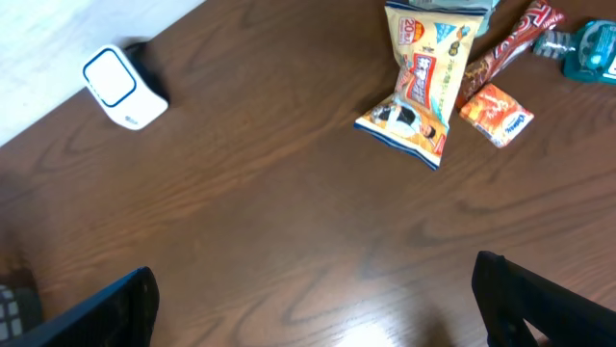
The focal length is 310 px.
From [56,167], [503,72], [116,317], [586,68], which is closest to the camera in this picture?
[116,317]

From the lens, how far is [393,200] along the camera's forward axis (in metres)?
0.459

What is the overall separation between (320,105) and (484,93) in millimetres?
234

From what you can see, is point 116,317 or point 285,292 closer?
point 116,317

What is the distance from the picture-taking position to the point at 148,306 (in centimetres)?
8.9

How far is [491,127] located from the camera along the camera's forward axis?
1.358 feet

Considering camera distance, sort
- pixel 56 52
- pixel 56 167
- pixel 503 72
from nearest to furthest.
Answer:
pixel 503 72 < pixel 56 52 < pixel 56 167

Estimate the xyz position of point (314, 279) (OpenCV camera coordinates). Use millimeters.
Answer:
(14, 162, 475)

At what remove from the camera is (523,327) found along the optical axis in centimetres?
7.8

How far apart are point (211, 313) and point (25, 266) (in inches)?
16.72

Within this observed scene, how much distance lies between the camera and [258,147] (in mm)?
519

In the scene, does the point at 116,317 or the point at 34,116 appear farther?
the point at 34,116

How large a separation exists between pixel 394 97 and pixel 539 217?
0.822 ft

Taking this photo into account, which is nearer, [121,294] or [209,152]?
[121,294]

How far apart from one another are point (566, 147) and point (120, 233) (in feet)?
2.367

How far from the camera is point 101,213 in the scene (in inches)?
23.13

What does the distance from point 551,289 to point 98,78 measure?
629 millimetres

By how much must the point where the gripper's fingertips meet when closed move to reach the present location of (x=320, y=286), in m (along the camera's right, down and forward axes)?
(0.024, 0.138, 0.376)

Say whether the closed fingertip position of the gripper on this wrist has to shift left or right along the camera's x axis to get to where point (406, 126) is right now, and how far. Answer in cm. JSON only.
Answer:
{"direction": "right", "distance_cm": 13.5}

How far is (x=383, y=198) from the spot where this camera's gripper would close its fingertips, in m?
0.385

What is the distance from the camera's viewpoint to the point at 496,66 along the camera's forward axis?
1.411 feet

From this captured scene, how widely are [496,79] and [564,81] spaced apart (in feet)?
0.274

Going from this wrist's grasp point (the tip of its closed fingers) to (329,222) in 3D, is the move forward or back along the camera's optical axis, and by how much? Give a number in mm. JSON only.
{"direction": "forward", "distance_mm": 383}

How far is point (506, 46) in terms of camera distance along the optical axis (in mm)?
418

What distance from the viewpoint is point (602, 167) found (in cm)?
40.0

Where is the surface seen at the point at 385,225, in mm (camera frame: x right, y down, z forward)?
(118, 78, 458)

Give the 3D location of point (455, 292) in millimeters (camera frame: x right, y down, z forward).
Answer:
(207, 165, 426)
